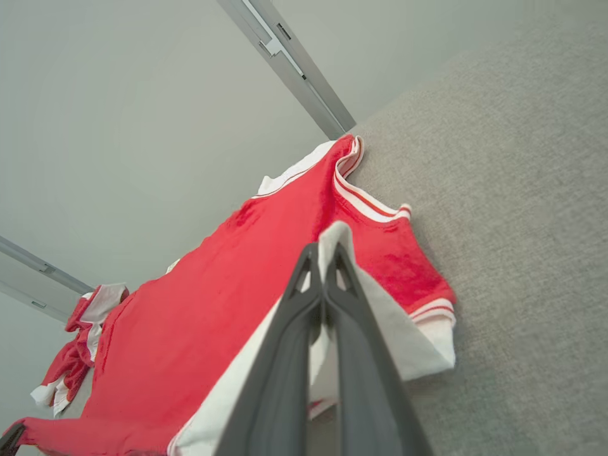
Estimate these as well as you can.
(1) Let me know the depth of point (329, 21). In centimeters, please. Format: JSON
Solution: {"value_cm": 56.4}
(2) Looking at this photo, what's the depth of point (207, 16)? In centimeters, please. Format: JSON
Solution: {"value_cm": 56.7}
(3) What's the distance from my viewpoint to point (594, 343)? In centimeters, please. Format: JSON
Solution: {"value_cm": 11.1}
